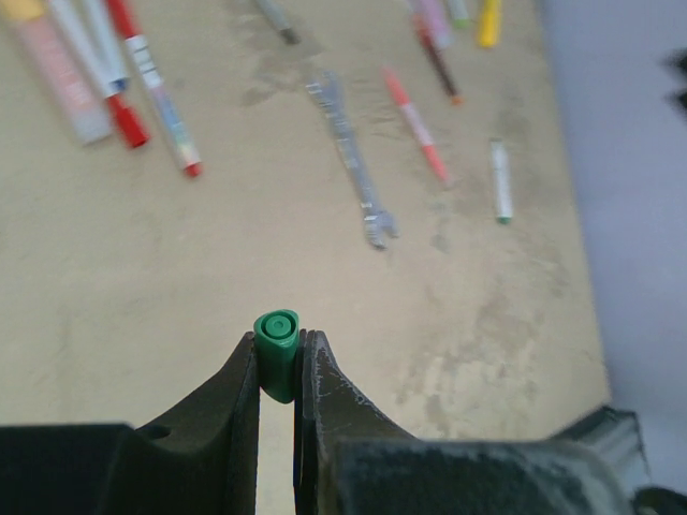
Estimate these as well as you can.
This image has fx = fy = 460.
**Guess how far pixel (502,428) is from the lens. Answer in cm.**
about 51.8 cm

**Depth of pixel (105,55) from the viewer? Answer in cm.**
about 28.7 cm

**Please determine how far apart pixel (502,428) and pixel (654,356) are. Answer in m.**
about 0.351 m

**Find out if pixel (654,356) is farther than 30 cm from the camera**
yes

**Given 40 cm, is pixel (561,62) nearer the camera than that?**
no

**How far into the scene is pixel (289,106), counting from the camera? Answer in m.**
about 0.390 m

